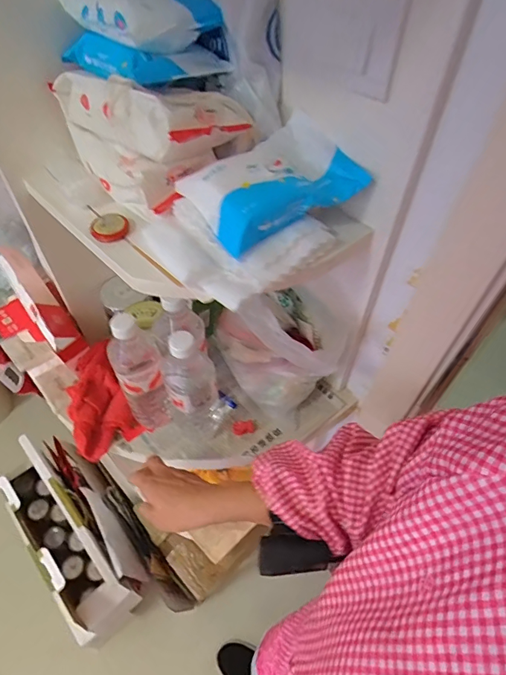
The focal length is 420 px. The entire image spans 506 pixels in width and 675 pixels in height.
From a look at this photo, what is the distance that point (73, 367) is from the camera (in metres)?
0.695

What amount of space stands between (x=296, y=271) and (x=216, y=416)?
349 mm

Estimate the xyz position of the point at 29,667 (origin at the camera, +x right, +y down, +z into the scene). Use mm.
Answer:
(-727, 1075, 1358)

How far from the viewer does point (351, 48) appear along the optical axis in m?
0.348

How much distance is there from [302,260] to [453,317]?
247 millimetres

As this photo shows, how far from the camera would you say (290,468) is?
16.93 inches

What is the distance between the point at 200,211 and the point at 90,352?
369mm

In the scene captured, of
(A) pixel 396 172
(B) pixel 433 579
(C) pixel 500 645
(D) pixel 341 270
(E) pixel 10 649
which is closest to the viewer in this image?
(C) pixel 500 645

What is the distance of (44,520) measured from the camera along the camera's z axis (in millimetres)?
1102

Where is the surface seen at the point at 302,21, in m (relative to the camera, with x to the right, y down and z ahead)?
(0.045, -0.283, 0.373)

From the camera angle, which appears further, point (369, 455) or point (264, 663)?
point (264, 663)

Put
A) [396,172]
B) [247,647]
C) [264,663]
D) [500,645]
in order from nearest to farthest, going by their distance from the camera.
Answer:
[500,645] < [396,172] < [264,663] < [247,647]

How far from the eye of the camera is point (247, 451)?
637mm

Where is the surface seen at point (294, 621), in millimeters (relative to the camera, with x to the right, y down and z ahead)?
(63, 428, 628)

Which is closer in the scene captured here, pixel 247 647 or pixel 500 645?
pixel 500 645

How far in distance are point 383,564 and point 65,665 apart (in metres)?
1.680

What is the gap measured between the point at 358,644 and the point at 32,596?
1.667m

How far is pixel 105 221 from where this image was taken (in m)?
0.445

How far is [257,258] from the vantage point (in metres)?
0.391

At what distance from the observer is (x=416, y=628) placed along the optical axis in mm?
214

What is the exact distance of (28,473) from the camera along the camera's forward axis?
1.138 m

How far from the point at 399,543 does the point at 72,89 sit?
0.513 m

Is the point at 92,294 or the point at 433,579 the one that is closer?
the point at 433,579
